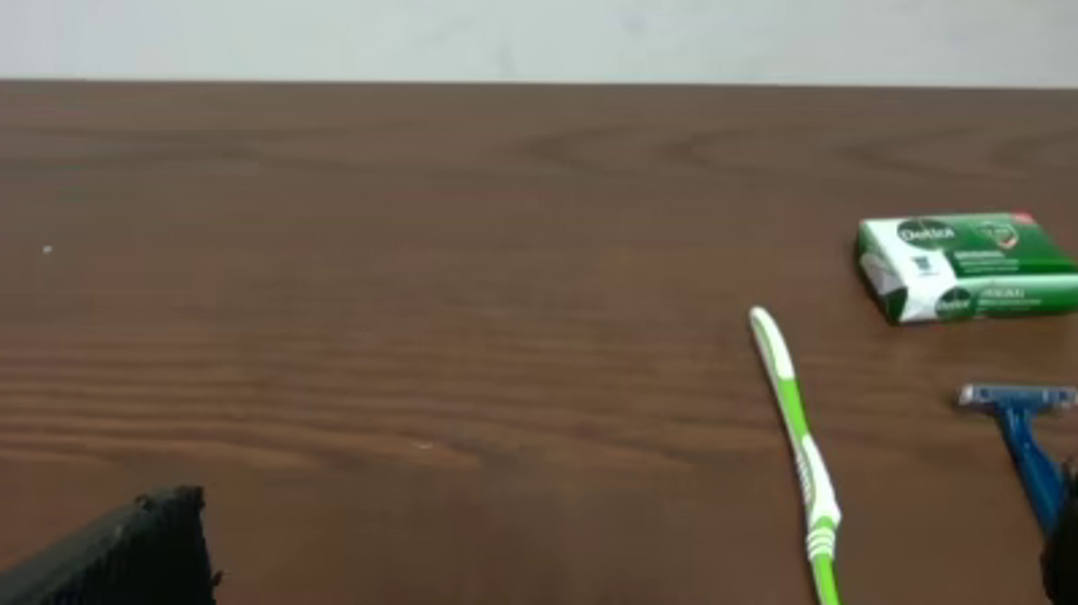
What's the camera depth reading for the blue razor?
33.8 centimetres
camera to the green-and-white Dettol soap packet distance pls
38.4 centimetres
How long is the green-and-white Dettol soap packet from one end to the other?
9.3 centimetres
